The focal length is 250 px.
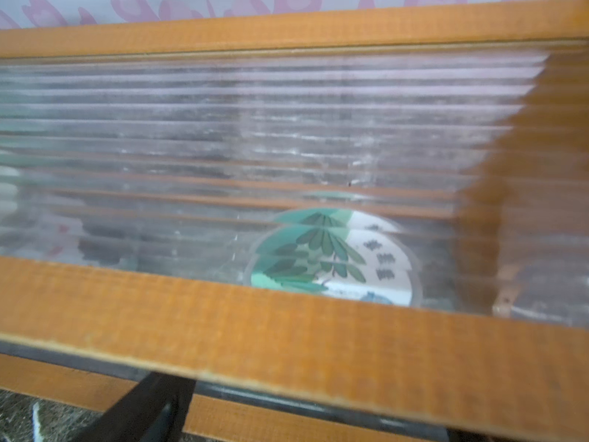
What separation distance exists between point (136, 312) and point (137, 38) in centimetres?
14.2

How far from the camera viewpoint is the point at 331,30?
11.4 centimetres

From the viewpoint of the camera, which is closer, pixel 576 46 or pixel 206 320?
pixel 206 320

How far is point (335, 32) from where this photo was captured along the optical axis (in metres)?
0.114

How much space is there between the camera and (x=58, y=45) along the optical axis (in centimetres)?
14.9

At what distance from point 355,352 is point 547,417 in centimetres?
3.6

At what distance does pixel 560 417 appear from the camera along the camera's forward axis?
4.2 cm

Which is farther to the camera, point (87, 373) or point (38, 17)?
point (38, 17)

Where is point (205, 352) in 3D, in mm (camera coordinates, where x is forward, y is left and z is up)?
(58, 20, -28)

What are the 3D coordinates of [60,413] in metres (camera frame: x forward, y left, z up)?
(0.211, 0.186, -0.144)

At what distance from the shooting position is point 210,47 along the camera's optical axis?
0.416 feet

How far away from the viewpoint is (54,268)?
0.076 metres

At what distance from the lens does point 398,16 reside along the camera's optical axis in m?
0.110

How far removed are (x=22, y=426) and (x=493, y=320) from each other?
33.2 centimetres

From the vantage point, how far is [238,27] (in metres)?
0.128

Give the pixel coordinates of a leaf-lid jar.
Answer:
(333,256)

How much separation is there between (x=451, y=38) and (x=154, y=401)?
167 mm

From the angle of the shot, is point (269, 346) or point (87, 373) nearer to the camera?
point (269, 346)
